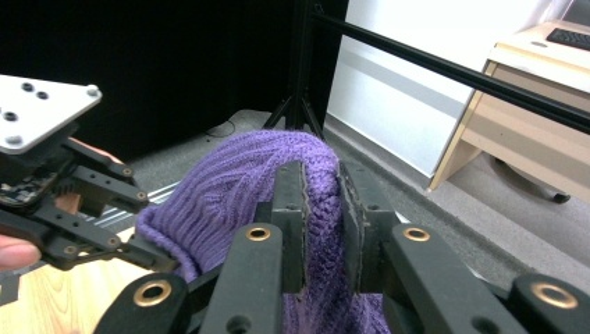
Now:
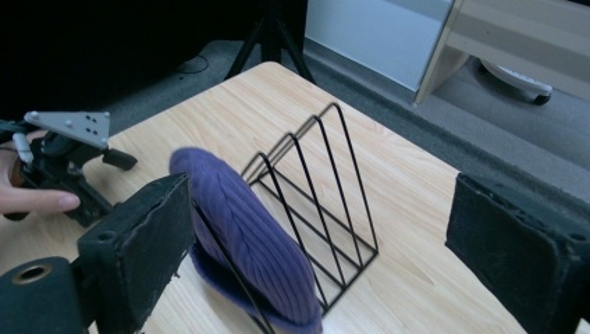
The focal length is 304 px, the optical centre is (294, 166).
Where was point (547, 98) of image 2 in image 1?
[566, 197]
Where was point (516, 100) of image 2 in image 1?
[535, 196]
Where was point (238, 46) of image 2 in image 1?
[266, 116]
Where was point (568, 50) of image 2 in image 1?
[582, 162]
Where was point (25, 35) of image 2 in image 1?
hidden
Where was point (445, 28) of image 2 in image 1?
[461, 125]
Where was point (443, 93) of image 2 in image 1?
[458, 181]
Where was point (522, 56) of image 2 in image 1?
[536, 160]
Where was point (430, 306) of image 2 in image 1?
out of view
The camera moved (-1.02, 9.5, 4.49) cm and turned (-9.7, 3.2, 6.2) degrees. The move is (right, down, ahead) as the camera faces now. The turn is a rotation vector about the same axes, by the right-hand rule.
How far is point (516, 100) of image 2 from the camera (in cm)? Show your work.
Same point in image 1: (535, 196)
Lens distortion: small
Corrected for the turn = (535, 196) rotated by (9.7, -3.2, -6.2) degrees = (509, 120)
Disparity in y = 120 - 100 = 20 px
Pixels from centre = 120 - 166 = -46 px
Depth = (focal length * move down - pixels from centre * move ahead) / disparity = (304 * 9.5 - (-46) * 4.49) / 20 = (2888 - (-206.54)) / 20 = 3094.54 / 20 = 154.7 cm
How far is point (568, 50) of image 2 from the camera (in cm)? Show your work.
Same point in image 1: (582, 162)
Lens distortion: small
Corrected for the turn = (582, 162) rotated by (9.7, -3.2, -6.2) degrees = (553, 82)
Disparity in y = 82 - 50 = 32 px
Pixels from centre = 82 - 166 = -84 px
Depth = (focal length * move down - pixels from centre * move ahead) / disparity = (304 * 9.5 - (-84) * 4.49) / 32 = (2888 - (-377.16)) / 32 = 3265.16 / 32 = 102.0 cm
